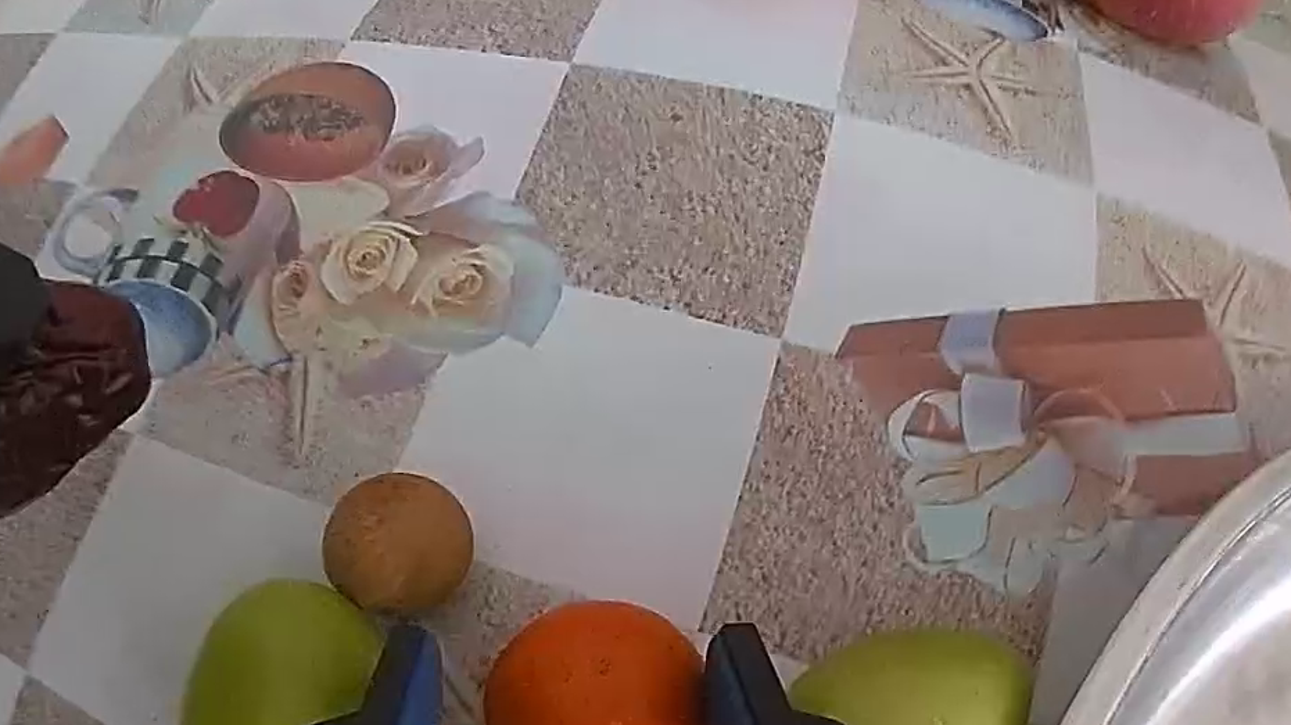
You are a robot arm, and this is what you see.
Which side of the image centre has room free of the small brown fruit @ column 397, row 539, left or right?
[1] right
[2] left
1

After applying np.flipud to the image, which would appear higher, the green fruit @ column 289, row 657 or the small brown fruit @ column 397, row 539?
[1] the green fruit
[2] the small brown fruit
1

